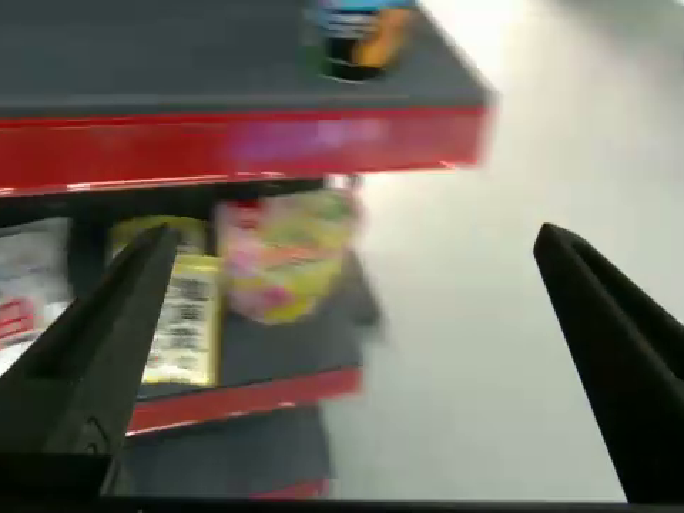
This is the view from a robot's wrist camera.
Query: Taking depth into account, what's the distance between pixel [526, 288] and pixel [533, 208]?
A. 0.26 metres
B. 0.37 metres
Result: B
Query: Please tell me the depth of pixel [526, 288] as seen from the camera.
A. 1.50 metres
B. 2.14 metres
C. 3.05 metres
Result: A
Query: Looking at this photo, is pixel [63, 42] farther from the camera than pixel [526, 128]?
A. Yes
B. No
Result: B
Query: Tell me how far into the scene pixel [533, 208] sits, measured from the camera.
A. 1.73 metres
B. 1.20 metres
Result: A
